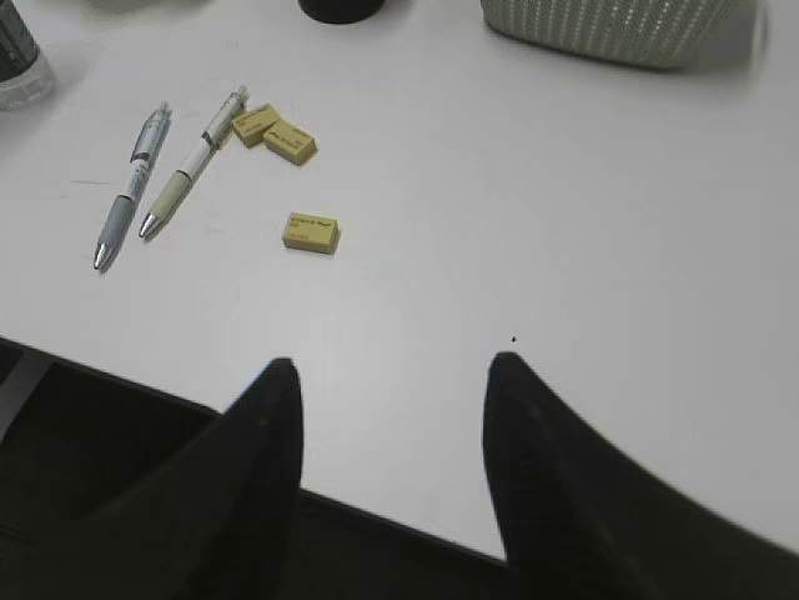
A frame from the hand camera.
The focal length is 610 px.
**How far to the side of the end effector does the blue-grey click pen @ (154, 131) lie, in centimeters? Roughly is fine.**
16 cm to the left

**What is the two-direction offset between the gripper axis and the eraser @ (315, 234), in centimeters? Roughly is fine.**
5 cm to the left and 6 cm down

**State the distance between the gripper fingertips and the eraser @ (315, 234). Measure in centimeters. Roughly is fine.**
about 26 cm

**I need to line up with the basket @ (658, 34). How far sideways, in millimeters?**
187 mm to the right

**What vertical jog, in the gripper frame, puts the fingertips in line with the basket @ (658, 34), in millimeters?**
49 mm up

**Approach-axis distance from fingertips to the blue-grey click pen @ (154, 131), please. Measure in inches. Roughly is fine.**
about 13 in

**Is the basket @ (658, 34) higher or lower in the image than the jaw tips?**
higher

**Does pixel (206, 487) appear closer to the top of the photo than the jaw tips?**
no

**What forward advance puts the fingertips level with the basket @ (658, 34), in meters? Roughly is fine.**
about 0.35 m

